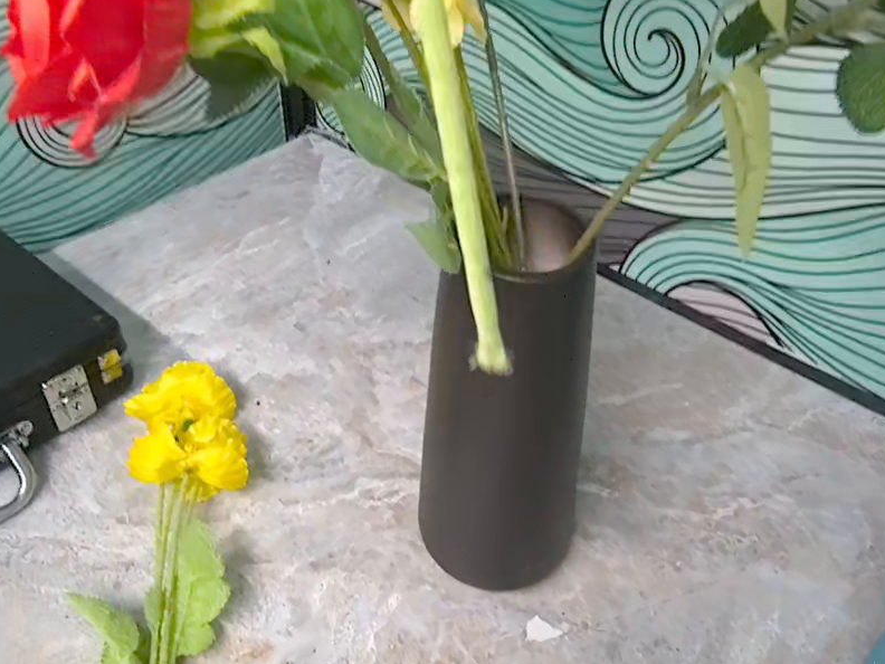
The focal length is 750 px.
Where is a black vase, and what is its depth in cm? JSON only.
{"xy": [504, 421], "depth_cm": 38.3}
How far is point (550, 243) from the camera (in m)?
0.381
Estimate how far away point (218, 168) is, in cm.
88.8
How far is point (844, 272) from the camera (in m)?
0.600
